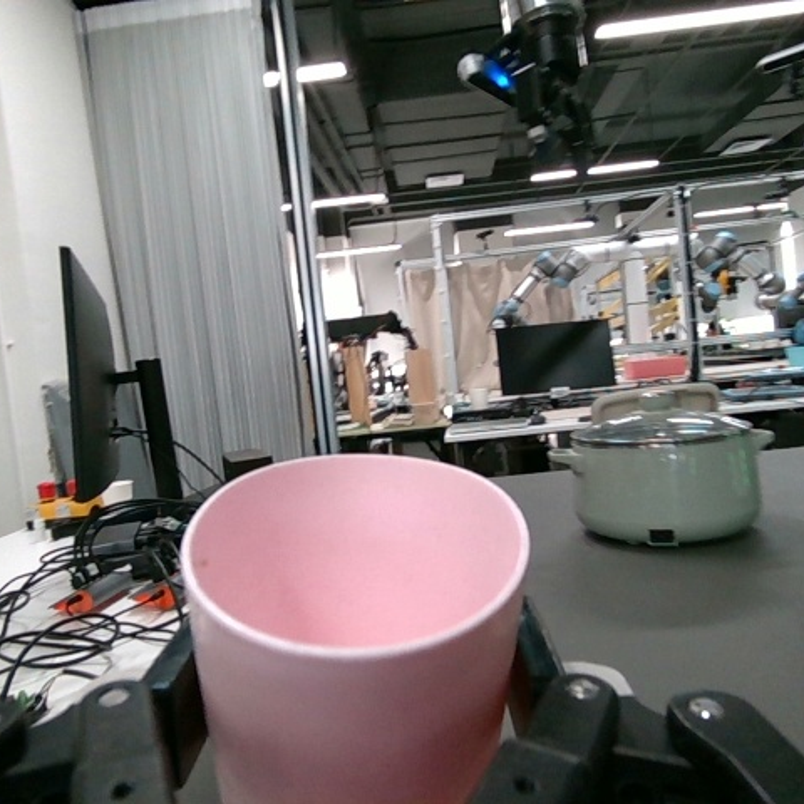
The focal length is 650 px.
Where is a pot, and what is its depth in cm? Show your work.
Position in the image: (662, 479)
Endpoints: (551, 455), (759, 481)
Size in the image = sqrt((759 - 551)^2 + (481 - 455)^2) = 210 px
Real size ≈ 26.9 cm
Distance = focal length * real size / size in the image = 650 * 26.9 / 210 = 83.3 cm
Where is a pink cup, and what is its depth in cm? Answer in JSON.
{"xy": [354, 620], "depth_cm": 15.9}
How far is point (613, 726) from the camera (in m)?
0.104
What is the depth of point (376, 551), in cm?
15.5
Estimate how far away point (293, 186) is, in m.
1.543
